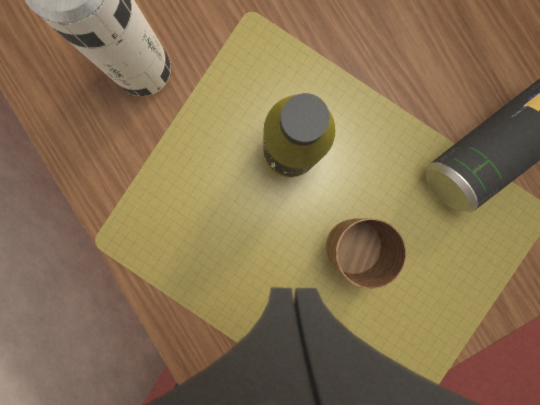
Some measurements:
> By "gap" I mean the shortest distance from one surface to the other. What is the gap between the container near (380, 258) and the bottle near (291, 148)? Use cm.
5.5
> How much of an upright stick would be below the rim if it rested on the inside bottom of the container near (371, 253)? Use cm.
5.1
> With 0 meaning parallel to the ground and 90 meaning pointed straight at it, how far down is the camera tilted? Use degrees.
88
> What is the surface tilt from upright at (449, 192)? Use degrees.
0
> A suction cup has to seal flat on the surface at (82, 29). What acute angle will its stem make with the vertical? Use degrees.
90
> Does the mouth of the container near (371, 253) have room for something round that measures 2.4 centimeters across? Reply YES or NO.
YES
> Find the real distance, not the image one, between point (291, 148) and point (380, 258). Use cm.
14.8
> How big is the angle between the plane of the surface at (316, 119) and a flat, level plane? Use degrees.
0
